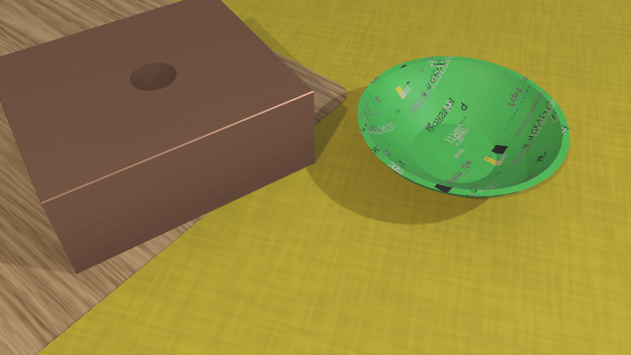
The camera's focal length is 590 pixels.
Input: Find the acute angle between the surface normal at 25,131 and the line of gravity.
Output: 0 degrees.
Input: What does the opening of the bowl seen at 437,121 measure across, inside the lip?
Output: 10.2 centimetres.
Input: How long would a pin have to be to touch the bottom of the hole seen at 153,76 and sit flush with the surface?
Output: 1.5 centimetres.
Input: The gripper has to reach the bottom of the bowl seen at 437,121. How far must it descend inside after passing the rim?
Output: 2.6 centimetres.
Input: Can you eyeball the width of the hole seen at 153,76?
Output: 2.3 centimetres.
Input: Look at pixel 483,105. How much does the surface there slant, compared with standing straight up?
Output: 51 degrees.
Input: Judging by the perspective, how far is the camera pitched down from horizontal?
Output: 47 degrees.
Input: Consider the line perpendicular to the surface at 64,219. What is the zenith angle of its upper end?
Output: 90 degrees.
